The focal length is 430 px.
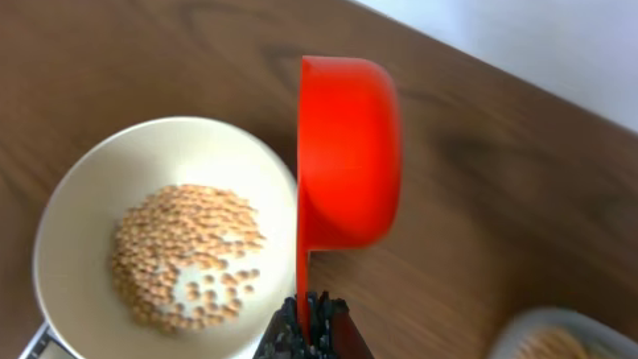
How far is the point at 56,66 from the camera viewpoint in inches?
16.56

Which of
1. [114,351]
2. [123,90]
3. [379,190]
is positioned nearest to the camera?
[379,190]

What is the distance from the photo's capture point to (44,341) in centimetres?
31.0

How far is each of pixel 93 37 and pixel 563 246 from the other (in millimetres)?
493

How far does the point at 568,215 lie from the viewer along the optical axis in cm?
38.6

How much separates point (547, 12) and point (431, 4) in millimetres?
101

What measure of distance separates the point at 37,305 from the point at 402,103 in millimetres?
367

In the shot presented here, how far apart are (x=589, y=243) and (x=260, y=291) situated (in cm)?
28.6

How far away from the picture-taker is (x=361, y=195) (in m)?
0.097

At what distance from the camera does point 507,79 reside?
1.430 ft

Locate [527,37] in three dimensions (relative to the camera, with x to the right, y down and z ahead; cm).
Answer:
(18.7, -12.7, 39.5)

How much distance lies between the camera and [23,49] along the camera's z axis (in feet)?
1.402

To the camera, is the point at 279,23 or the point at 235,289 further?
the point at 279,23

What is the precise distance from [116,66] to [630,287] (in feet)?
1.673

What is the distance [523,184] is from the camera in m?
0.396

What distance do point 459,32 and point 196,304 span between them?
1.143ft

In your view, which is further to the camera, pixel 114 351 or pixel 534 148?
pixel 534 148

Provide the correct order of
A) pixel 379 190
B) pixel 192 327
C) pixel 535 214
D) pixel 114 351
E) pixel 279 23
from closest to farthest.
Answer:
pixel 379 190
pixel 114 351
pixel 192 327
pixel 535 214
pixel 279 23

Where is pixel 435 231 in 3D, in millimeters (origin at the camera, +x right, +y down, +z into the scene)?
(100, 45, 375)

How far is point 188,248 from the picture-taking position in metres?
0.314

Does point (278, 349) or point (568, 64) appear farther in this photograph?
point (568, 64)

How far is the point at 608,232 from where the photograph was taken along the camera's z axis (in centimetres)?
38.2

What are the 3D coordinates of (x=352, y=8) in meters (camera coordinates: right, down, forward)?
(0.034, -0.181, 0.460)
